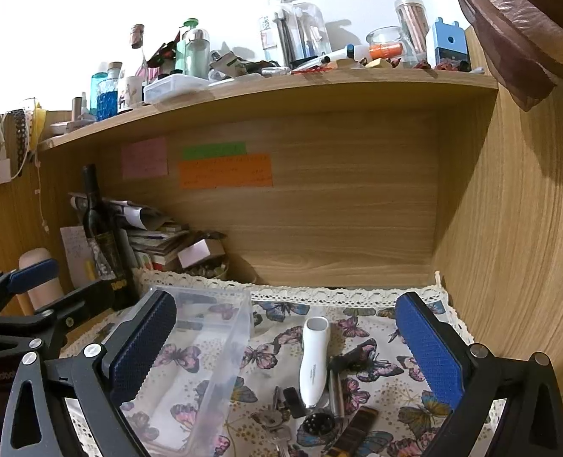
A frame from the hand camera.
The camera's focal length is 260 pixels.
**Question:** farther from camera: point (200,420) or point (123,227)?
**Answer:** point (123,227)

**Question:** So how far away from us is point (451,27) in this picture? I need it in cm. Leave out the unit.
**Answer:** 20.9

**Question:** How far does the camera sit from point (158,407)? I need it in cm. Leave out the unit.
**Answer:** 23.4

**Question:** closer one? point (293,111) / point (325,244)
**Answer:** point (293,111)

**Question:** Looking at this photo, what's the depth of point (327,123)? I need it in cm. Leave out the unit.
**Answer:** 43.5

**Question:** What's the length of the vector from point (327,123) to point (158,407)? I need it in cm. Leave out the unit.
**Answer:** 50.1

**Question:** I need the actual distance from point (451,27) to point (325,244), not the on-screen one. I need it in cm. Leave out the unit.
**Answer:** 43.6

